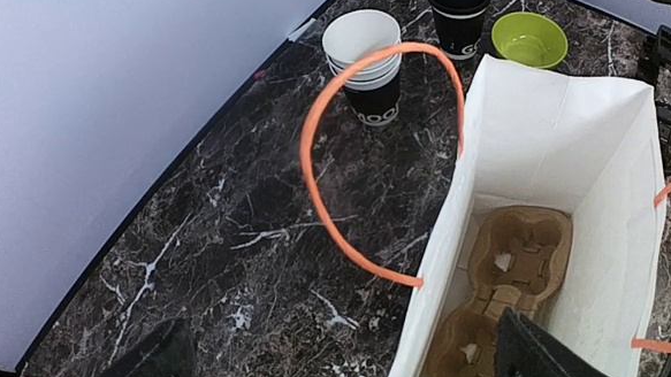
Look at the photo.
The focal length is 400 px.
Does the brown cup carrier @ (506, 293) appear somewhere other than right of the photo's centre? Format: JSON
=> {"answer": "no"}
Should a planner that only sees the left half of the picture be able to grasp the bag @ (553, 144)? Format: JSON
=> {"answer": "no"}
Would the brown cup carrier @ (506, 293) survive a crop that discards everything to the left of the gripper? Format: JSON
=> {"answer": "yes"}
